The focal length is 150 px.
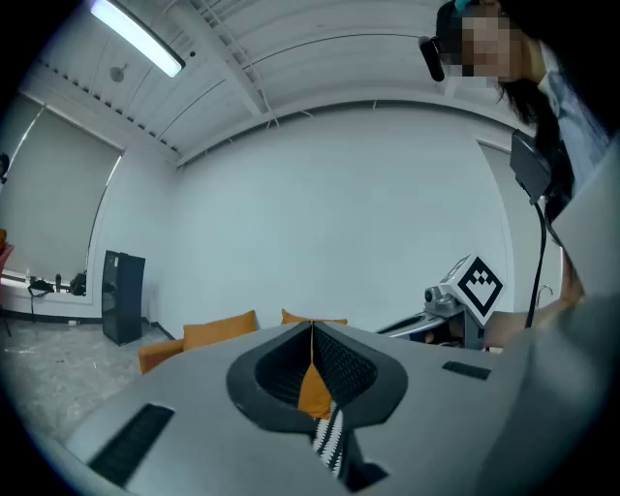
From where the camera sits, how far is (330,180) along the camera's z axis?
40.51 inches

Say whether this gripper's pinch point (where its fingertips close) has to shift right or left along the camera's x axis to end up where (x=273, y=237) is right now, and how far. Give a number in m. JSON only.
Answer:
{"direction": "left", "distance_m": 0.289}

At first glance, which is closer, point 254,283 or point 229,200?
point 254,283

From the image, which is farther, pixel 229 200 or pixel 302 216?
pixel 229 200

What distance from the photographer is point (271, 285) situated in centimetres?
101.1

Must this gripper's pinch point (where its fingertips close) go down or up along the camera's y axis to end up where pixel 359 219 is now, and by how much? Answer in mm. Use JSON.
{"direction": "up", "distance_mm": 252}

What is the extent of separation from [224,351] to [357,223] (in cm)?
94.6

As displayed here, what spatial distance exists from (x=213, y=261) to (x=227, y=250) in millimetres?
205

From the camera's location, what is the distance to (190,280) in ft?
4.306

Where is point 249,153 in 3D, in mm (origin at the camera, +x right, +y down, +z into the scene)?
(-686, -1079, 1392)

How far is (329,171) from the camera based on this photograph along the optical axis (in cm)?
104.6

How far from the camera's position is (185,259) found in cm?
140.6

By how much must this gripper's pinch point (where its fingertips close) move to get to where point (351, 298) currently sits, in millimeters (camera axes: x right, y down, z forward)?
(232, 240, 726)

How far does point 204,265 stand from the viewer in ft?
4.164

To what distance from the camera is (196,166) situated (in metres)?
1.784

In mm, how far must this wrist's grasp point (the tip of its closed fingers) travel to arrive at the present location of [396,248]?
870

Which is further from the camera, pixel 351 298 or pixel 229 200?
pixel 229 200

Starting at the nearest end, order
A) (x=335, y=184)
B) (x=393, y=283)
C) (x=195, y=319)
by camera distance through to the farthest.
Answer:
1. (x=393, y=283)
2. (x=335, y=184)
3. (x=195, y=319)

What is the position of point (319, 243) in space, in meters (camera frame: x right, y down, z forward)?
(0.054, -0.042, 0.964)

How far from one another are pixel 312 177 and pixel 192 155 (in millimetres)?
2182

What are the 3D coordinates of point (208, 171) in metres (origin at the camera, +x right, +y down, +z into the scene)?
(-1.375, -1.053, 1.600)

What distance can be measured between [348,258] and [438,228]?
0.618 meters

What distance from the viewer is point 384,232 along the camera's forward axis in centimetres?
85.1

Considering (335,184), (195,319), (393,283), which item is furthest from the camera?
(195,319)

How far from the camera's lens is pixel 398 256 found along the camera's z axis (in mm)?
800

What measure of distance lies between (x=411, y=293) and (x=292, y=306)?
2.446 ft

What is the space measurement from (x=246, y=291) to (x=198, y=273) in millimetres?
701
